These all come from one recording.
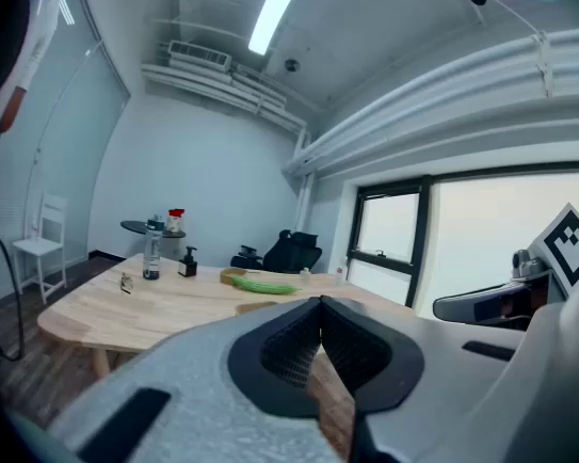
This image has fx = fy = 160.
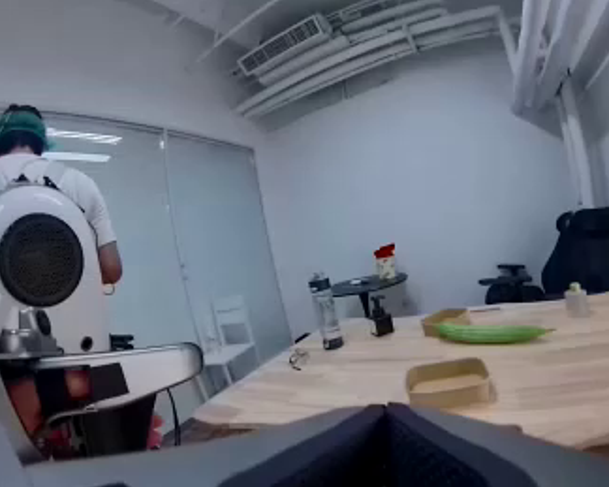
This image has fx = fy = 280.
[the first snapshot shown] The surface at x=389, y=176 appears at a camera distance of 1.40 meters.
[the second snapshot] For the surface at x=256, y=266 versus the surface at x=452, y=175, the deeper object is the surface at x=256, y=266.
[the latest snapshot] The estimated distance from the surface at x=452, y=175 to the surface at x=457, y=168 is 0.08 meters.
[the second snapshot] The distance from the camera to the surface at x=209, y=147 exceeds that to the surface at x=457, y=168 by 0.62 meters.
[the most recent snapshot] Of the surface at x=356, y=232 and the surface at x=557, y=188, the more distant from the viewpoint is the surface at x=356, y=232.
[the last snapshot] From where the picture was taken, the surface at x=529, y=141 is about 1.82 meters away.
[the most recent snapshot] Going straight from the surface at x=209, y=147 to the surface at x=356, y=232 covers 1.68 meters.
